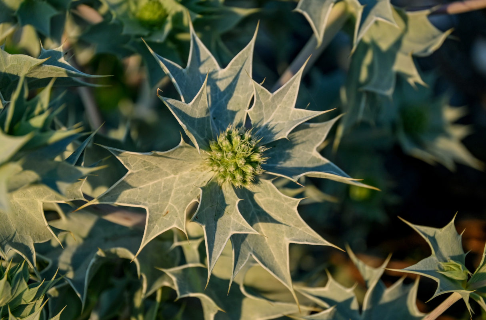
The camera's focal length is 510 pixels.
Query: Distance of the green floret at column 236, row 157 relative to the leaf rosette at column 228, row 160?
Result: 0.3 centimeters
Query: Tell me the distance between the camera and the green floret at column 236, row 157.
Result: 16.5 centimeters
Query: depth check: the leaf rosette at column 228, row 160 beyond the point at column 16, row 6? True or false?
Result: false
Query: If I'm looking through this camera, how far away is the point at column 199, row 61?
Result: 17.9 centimeters
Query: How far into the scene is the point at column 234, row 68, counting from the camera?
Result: 17.7 centimeters
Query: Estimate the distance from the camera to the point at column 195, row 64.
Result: 17.9 centimeters
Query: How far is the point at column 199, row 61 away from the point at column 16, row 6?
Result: 7.9 centimeters
